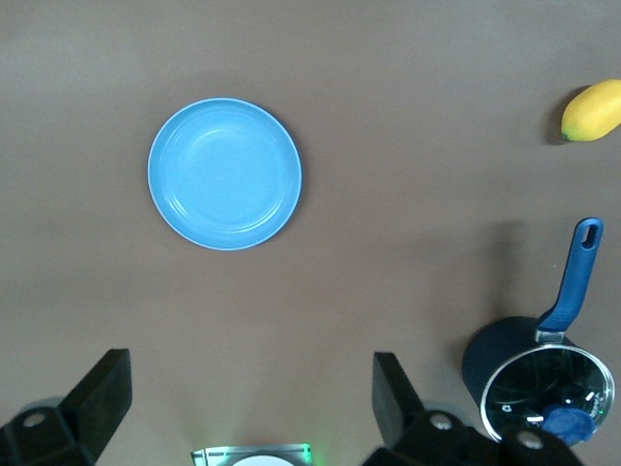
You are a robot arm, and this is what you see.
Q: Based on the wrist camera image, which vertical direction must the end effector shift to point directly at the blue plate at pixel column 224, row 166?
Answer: Up
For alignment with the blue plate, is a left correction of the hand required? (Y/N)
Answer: Y
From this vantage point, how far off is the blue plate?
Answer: 54.8 cm
